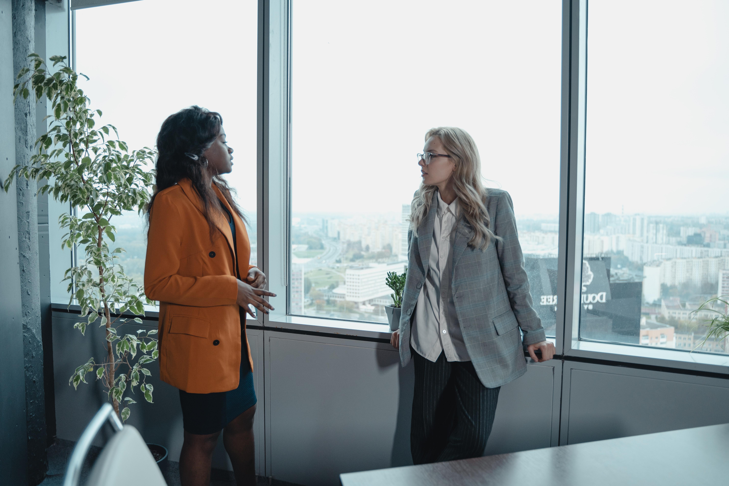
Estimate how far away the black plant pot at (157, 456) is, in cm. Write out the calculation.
Opposite edges: (147, 443), (163, 473)
Physical size ≈ 18.8 cm
Size in pixels = √((163 - 147)² + (473 - 443)²) = 34 px
Focal length ≈ 470 px
Depth = focal length × physical size / size in pixels = 470 × 18.8 / 34 = 259.9 cm
